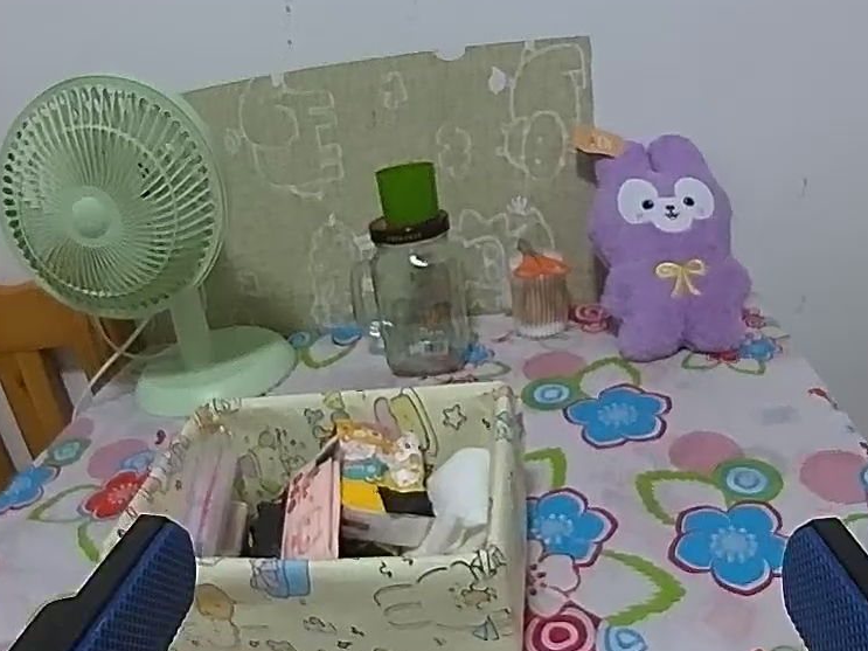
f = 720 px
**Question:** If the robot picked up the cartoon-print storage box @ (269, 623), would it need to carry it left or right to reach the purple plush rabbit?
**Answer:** Right.

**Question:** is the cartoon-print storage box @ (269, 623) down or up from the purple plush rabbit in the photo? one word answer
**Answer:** Down.

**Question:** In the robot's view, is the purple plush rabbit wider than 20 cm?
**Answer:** No.

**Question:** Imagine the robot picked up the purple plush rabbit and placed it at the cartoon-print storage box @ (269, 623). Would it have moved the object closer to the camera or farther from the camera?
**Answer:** Closer.

